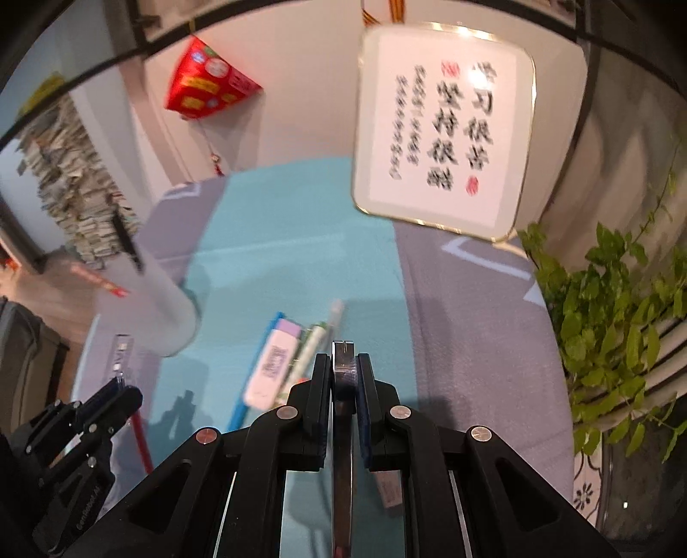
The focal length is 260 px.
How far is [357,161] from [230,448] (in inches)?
11.44

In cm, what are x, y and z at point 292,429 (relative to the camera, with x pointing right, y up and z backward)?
(-1.5, -4.3, -7.4)

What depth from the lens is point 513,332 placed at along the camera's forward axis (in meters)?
0.21

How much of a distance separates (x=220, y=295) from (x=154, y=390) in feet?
0.42

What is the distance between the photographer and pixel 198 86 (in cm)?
31.1

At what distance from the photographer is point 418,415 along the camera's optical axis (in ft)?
0.25

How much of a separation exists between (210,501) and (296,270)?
237 millimetres

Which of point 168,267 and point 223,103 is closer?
point 168,267

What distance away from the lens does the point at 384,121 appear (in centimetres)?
23.8

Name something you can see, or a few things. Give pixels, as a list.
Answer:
- green plant [623,322]

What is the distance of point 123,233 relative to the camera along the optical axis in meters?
0.17

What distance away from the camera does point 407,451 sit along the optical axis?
65mm

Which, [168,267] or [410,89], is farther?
[168,267]

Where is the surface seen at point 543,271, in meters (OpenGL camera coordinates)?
(0.431, 0.047, -0.443)

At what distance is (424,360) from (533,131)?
2.105 ft

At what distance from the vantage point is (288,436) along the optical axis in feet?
0.23

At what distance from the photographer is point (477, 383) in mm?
187

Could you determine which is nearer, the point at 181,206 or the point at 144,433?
the point at 144,433
